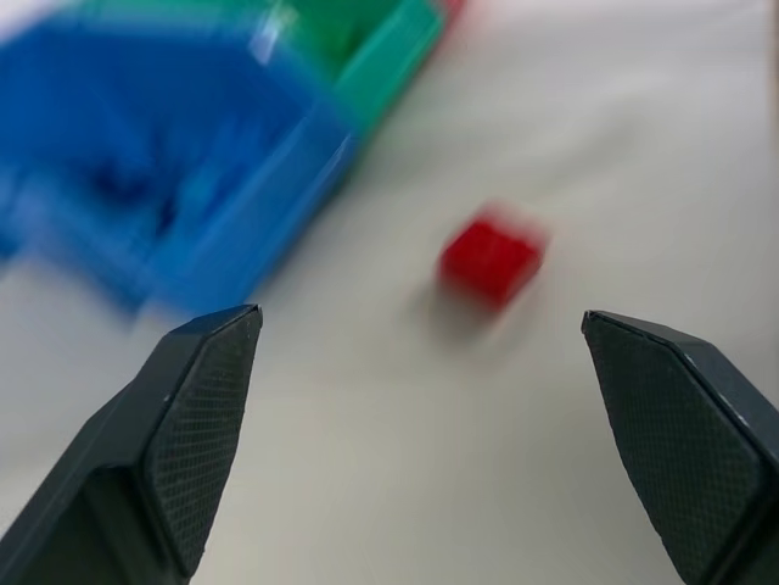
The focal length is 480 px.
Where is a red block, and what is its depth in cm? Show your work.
Location: (493, 256)
Opposite edges: (456, 237), (533, 277)
Span in the image = √((533 − 456)² + (277 − 237)²) = 87 px
Actual span ≈ 3.5 cm
Distance = focal length × actual span / span in the image = 480 × 3.5 / 87 = 19.3 cm
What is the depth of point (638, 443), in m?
0.08
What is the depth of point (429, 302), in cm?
21.0
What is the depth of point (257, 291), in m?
0.23
